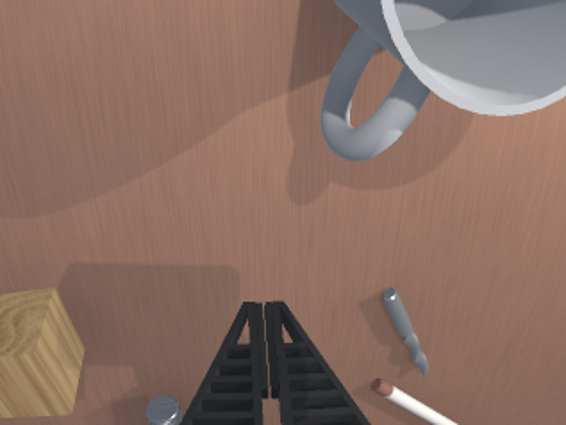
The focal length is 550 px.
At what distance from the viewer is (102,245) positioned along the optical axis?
241 millimetres

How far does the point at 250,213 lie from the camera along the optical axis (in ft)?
0.791

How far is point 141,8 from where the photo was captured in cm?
18.6

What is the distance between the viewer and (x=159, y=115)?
210mm

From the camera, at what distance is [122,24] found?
0.188 m
